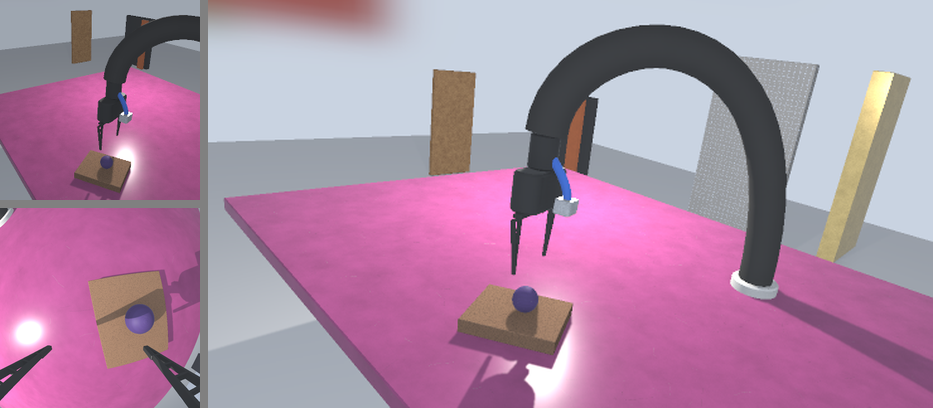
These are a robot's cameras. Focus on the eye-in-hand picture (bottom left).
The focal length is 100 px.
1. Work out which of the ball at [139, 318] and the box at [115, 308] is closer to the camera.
the ball
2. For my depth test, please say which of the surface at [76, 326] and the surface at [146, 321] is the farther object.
the surface at [76, 326]
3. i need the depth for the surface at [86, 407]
18.4 cm
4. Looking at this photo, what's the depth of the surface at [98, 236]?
16.1 cm
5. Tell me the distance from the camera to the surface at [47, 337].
17.0 cm
